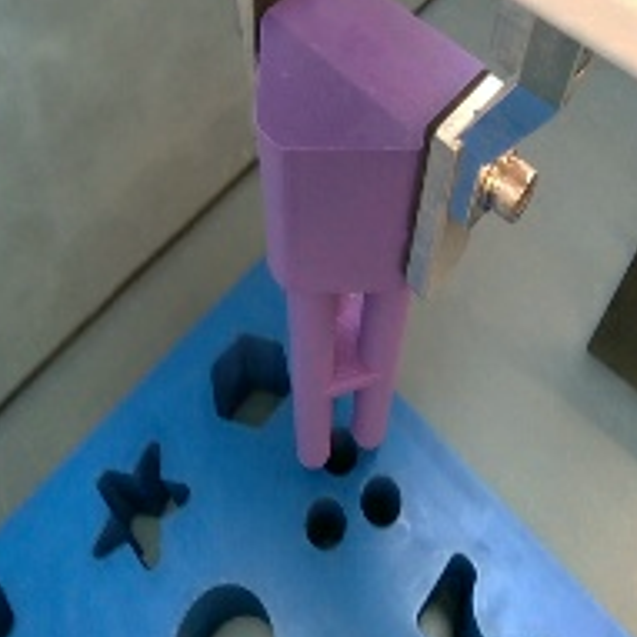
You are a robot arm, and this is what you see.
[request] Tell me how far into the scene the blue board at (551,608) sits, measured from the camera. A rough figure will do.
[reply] approx. 21cm
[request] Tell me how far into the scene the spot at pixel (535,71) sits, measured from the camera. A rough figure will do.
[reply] approx. 9cm
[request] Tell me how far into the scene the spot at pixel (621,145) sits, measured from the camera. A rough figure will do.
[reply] approx. 39cm
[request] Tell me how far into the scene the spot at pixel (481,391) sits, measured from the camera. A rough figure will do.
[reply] approx. 31cm
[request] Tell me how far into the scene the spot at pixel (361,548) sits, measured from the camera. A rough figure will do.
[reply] approx. 23cm
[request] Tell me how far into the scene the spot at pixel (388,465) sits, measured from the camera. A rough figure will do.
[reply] approx. 24cm
